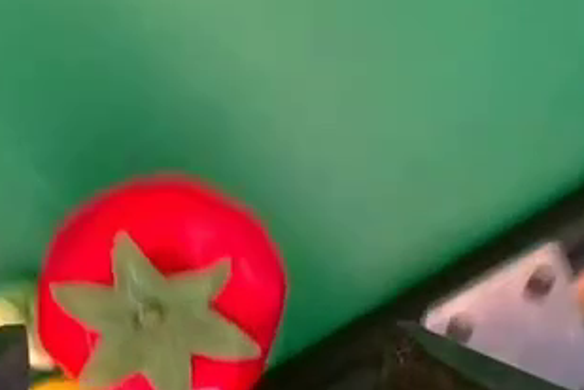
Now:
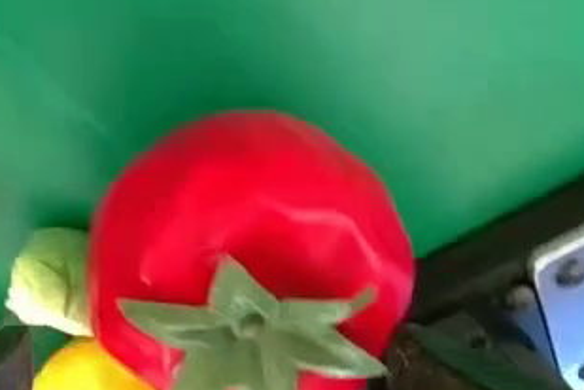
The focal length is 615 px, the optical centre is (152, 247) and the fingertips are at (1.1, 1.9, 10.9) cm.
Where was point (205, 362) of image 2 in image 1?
[115, 342]
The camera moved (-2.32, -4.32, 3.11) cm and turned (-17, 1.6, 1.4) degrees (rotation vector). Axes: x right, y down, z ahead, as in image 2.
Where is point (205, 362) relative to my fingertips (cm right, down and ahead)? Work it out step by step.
Same point in image 1: (115, 342)
Lens distortion: small
Corrected for the turn = (115, 342) rotated by (17, -1.6, -1.4) degrees = (98, 159)
Parallax in y = 159 - 362 = -203 px
Pixels from centre = 159 - 247 = -88 px
Depth = (focal length * move down - pixels from centre * move ahead) / parallax = (615 * (-4.32) - (-88) * 3.11) / (-203) = (-2656.8 - (-273.68)) / (-203) = -2383.12 / (-203) = 11.7 cm
Right of the camera = (x - centre x) * depth / focal length = (205 - 152) * 11.7 / 615 = 1.0 cm
Down from the camera = (y - centre y) * depth / focal length = (362 - 247) * 11.7 / 615 = 2.2 cm
From the fingertips = (right, down, depth) - fingertips = (1.0, 2.2, 11.7) - (1.1, 1.9, 10.9) = (-0.1, 0.3, 0.8) cm
Between the fingers? maybe
